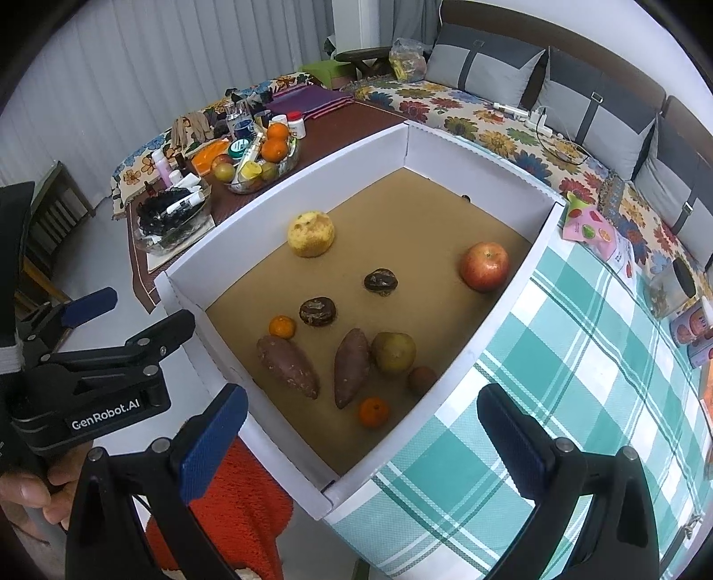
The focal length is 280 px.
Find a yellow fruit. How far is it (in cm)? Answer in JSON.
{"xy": [310, 232], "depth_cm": 34.4}
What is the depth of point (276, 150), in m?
0.548
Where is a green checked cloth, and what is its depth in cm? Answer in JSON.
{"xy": [580, 353], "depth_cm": 29.7}
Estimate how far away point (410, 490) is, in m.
0.242
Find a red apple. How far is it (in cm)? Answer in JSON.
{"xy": [486, 263], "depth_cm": 30.9}
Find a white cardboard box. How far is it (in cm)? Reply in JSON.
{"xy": [466, 170], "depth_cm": 39.2}
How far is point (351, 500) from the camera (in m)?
0.240
